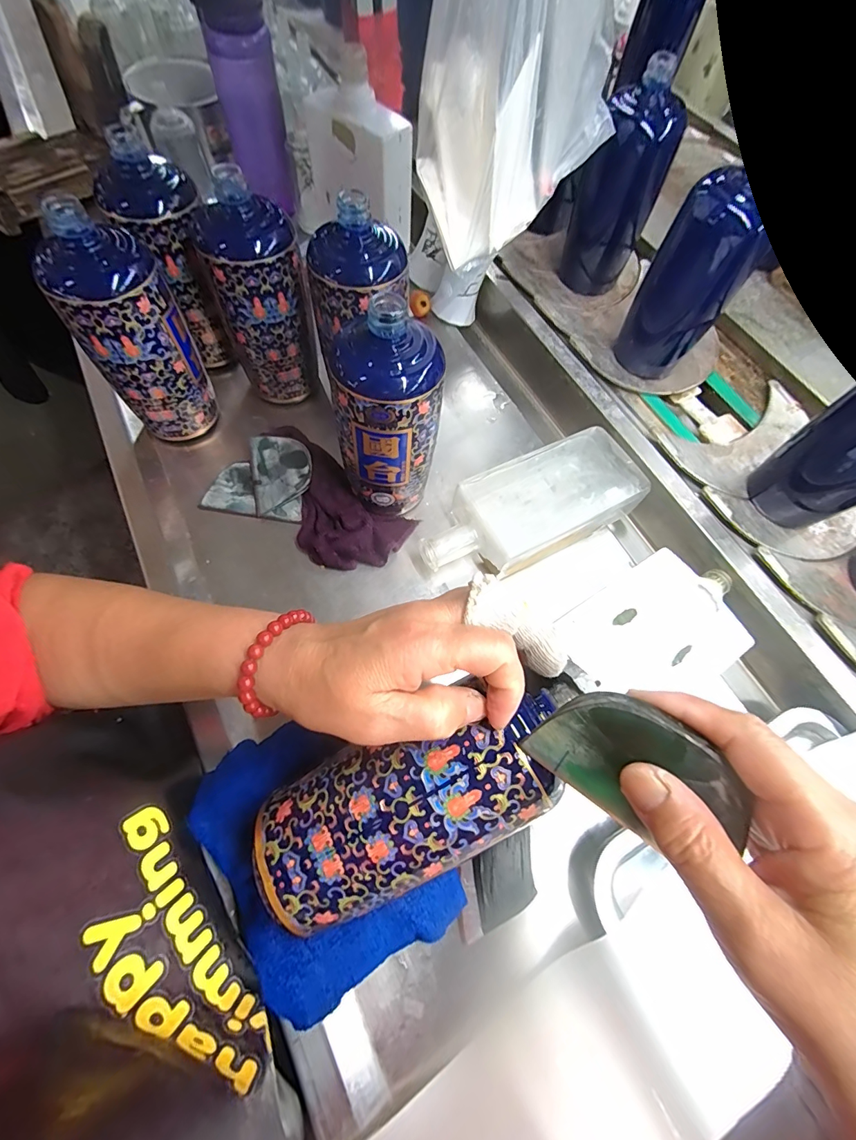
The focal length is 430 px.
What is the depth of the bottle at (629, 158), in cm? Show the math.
Edges: (670, 52), (579, 294)
Actual size ≈ 28.0 cm
Size in the image = √((670 - 579)² + (294 - 52)²) = 259 px
Depth = focal length × actual size / size in the image = 430 × 28.0 / 259 = 46.5 cm
